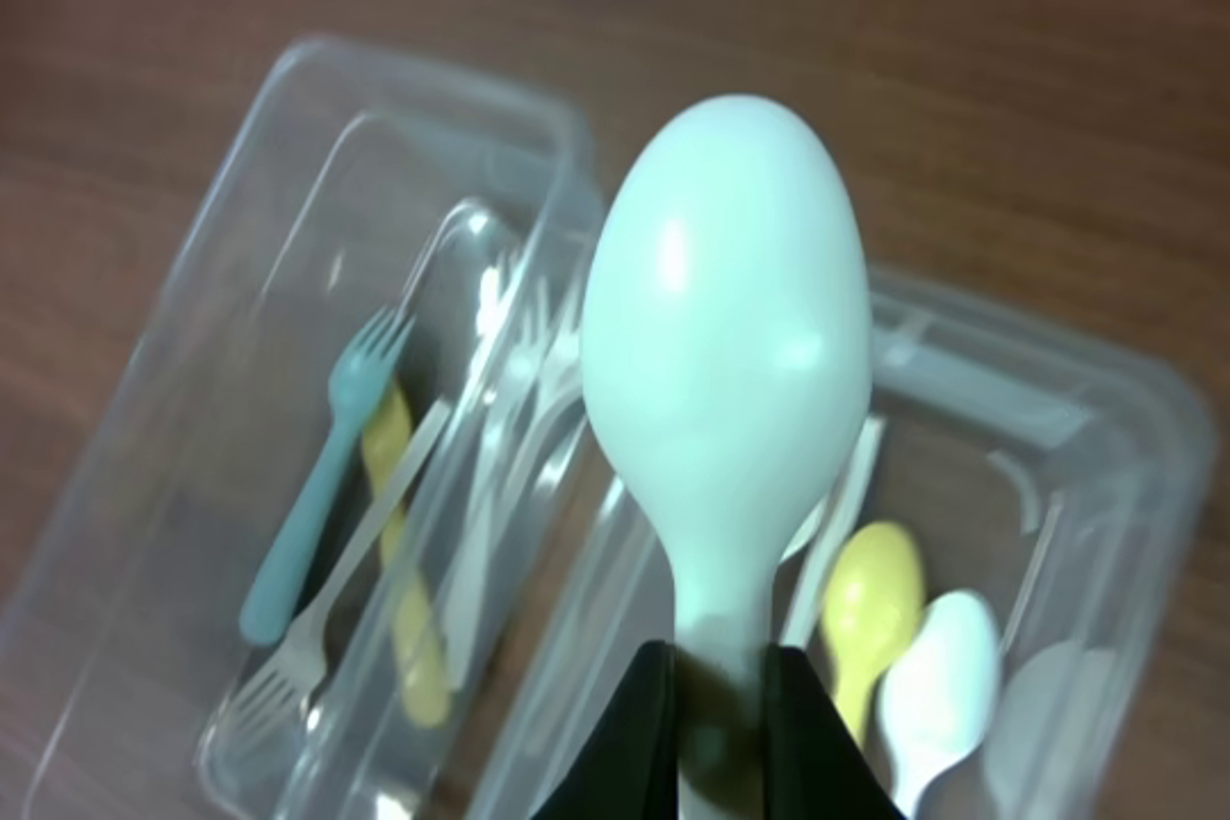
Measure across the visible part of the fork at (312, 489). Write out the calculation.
True size: about 15.4 cm
Edges: (250, 640), (387, 310)
Size in the image = sqrt((387 - 250)^2 + (640 - 310)^2) = 357 px
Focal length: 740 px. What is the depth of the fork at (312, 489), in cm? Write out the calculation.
Depth = focal length * true size / size in the image = 740 * 15.4 / 357 = 31.9 cm
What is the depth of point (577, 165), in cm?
22.5
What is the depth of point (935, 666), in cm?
26.0
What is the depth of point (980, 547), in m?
0.268
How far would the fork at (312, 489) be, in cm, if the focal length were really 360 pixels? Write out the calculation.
Depth = focal length * true size / size in the image = 360 * 15.4 / 357 = 15.5 cm
